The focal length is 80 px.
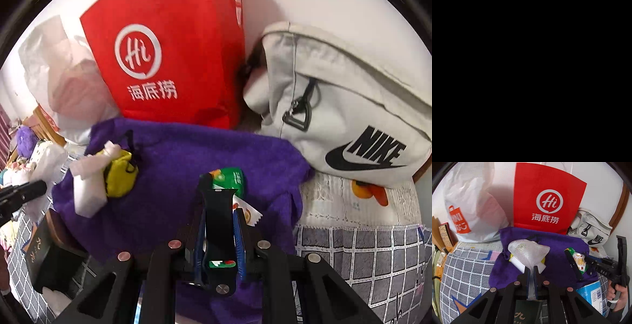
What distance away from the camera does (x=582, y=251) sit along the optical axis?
0.277 meters

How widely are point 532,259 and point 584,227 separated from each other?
12.01 inches

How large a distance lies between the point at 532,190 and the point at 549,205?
0.070m

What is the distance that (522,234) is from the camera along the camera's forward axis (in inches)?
10.90

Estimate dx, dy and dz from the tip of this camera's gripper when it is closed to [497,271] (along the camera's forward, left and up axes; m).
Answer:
(0.037, 0.081, -0.021)

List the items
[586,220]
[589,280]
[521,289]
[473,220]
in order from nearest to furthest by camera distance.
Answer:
[521,289] → [473,220] → [589,280] → [586,220]

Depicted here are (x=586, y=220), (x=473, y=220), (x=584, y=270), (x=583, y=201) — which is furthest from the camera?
(x=583, y=201)

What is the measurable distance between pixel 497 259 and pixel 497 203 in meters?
0.174

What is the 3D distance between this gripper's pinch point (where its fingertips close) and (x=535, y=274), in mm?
39

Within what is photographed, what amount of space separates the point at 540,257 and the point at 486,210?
0.180 m

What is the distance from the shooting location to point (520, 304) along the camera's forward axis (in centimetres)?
11.4

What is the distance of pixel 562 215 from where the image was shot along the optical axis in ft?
0.783

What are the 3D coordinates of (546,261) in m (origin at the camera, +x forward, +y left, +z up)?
(0.245, -0.052, -0.043)

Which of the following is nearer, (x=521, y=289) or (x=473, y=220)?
(x=521, y=289)

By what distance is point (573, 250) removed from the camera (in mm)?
289

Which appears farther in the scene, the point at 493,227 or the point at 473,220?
the point at 493,227

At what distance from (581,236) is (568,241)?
0.079m

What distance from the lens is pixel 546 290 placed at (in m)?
0.070

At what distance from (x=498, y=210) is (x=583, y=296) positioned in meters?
0.365

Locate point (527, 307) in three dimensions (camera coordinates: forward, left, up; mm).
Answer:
(112, 6, -111)

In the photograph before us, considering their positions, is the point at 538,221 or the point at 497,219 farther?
the point at 538,221

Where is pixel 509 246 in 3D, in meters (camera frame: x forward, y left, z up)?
(0.151, 0.042, 0.005)

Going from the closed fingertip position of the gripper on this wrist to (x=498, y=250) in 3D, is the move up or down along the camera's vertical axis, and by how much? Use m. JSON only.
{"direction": "up", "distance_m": 0.028}

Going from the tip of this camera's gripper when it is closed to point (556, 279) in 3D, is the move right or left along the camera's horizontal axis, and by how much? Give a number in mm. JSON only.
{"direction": "right", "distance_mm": 76}

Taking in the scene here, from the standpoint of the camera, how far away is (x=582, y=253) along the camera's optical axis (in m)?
0.273

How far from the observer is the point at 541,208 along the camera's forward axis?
8.68 inches

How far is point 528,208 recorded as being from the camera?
0.221 metres
